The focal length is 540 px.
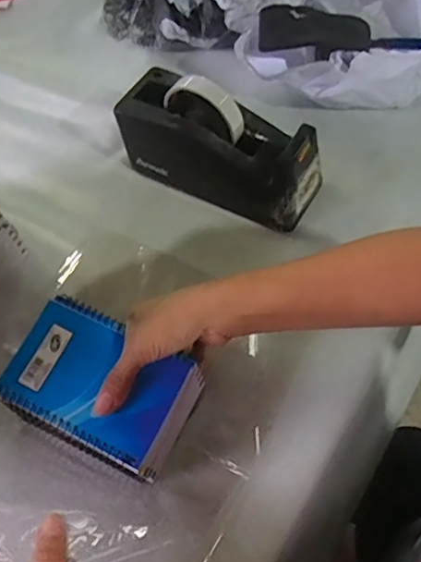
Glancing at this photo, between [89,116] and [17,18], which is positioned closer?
[89,116]

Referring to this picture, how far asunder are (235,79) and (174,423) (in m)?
0.430

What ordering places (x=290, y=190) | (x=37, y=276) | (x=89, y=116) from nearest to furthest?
1. (x=290, y=190)
2. (x=37, y=276)
3. (x=89, y=116)

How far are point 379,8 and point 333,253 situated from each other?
0.467m

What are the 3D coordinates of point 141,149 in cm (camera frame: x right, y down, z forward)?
(-7.1, -13.7, 55.8)

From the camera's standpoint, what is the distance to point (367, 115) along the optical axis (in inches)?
23.67

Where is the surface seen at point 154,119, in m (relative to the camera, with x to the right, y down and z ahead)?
(-0.054, -0.156, 0.518)

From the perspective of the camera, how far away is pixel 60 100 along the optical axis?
2.180 feet

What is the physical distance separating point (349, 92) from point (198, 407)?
368mm

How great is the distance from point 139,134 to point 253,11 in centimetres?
22.7

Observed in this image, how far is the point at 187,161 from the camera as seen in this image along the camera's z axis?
0.530 meters

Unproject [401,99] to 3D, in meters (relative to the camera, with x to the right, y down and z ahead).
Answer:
(0.214, -0.204, 0.591)

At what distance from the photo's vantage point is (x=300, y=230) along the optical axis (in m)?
0.542

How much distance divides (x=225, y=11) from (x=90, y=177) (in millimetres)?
252

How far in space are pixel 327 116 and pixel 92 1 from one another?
382 mm

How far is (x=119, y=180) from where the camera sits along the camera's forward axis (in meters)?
0.600

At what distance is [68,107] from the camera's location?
0.658 m

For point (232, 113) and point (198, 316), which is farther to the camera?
point (232, 113)

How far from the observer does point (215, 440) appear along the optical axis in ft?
1.475

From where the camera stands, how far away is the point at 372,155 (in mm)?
594

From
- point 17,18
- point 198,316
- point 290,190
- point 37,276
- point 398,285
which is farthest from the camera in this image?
point 17,18

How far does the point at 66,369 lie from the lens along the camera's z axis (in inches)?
16.71

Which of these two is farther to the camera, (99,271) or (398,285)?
(99,271)
